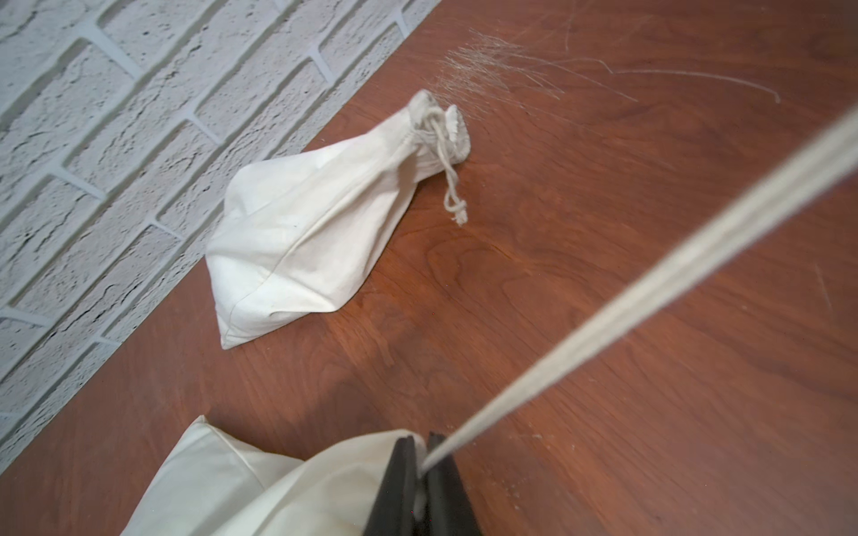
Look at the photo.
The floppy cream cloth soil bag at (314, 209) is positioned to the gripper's left.
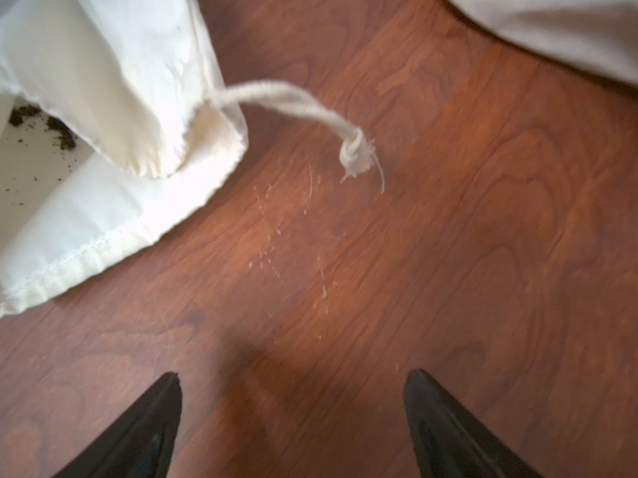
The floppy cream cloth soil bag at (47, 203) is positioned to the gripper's left.
